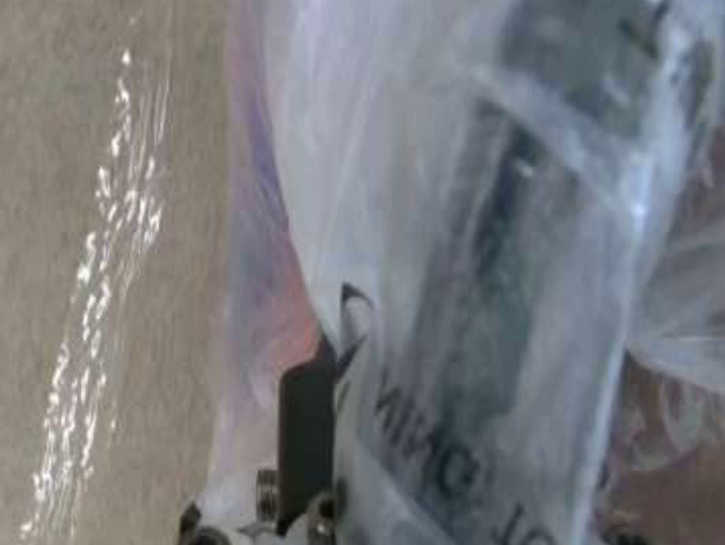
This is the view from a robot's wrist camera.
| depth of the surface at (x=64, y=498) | 40.5 cm |
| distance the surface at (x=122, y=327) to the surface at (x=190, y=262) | 5.4 cm |
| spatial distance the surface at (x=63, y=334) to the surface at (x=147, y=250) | 6.7 cm |
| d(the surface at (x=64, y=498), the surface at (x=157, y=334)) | 10.0 cm |
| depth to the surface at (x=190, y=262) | 42.5 cm |
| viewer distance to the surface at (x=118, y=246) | 41.5 cm |
